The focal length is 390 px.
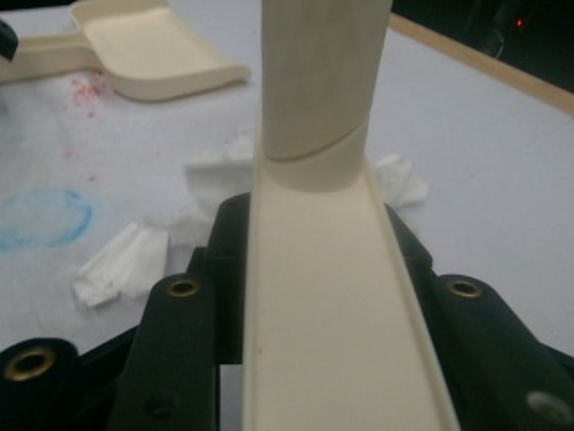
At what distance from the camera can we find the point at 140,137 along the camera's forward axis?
0.249 metres

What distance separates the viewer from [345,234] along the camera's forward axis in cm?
8.7

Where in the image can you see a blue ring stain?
(38, 218)

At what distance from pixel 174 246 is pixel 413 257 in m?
0.133

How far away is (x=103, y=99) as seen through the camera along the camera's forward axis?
27.4cm

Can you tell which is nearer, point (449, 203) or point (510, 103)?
point (449, 203)

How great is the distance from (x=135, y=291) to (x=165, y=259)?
2.1 cm

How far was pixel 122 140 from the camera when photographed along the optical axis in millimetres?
244

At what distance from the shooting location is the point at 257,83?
315 millimetres

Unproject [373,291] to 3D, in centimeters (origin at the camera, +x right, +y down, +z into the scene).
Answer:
(1.6, 1.4, 7.5)

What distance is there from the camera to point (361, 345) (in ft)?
0.218

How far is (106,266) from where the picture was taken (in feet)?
0.580

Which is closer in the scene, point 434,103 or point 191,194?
point 191,194

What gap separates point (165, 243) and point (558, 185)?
0.252 meters

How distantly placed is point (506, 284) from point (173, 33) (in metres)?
0.345

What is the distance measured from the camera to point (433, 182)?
0.820 ft

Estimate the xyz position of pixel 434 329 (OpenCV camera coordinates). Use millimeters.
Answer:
(26, 20, 71)

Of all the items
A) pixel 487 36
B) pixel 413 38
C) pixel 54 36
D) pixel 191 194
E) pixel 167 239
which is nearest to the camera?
pixel 167 239
